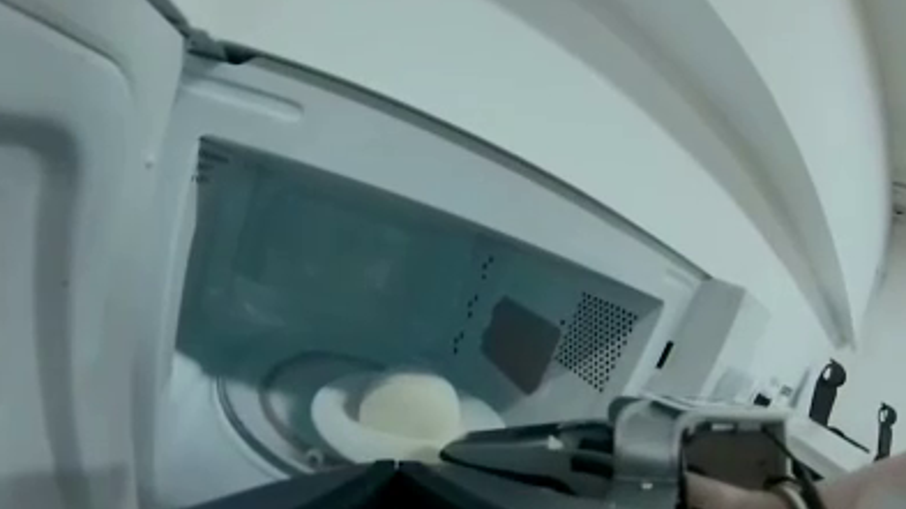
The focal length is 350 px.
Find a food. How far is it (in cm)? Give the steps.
Position in the image: (411, 406)
Endpoints: (402, 438), (426, 373)
Size in the image = sqrt((426 - 402)^2 + (438 - 373)^2) = 69 px
Physical size ≈ 5.2 cm
Depth = focal length * physical size / size in the image = 350 * 5.2 / 69 = 26.4 cm
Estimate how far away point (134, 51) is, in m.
0.064
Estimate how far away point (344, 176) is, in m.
0.127
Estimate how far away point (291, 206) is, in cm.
36.5
